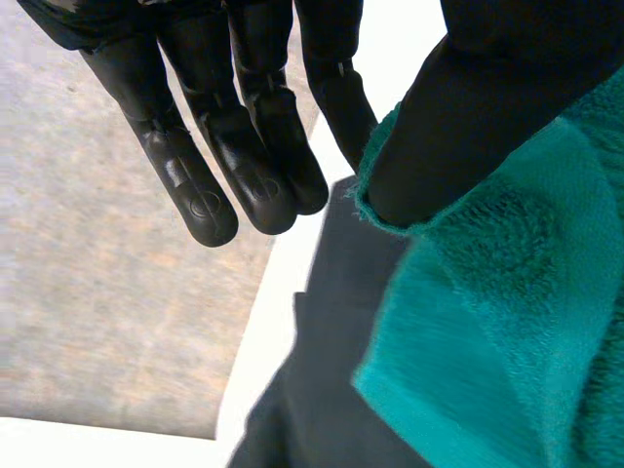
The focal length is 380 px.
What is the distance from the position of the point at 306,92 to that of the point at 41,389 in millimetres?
559

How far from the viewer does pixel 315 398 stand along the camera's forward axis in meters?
0.207

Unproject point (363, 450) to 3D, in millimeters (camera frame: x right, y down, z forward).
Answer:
(22, 92, 164)

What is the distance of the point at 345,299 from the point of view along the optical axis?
0.219m

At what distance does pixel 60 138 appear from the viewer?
1.576ft

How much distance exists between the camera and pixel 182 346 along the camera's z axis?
56.8 cm

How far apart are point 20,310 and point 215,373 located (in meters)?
0.275

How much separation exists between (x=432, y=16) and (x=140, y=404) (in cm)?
61.1

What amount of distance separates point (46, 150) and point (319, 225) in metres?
0.358

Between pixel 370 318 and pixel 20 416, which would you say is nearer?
pixel 370 318

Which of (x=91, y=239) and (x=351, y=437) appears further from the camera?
(x=91, y=239)

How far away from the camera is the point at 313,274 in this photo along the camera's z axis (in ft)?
0.809

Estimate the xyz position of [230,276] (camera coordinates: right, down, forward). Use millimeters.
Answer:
(-124, 59, 575)

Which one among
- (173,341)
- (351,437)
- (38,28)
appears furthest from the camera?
(173,341)

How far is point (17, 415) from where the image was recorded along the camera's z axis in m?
0.509

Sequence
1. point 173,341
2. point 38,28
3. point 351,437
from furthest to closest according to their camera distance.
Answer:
point 173,341 > point 38,28 > point 351,437

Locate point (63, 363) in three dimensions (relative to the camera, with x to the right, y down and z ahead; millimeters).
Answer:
(-341, 172, 519)

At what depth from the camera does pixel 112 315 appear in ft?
1.739

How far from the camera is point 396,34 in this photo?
391 mm

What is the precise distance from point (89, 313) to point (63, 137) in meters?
0.234

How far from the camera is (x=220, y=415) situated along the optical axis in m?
0.589

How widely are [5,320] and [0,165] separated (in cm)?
19.8

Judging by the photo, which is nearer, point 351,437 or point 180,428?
point 351,437
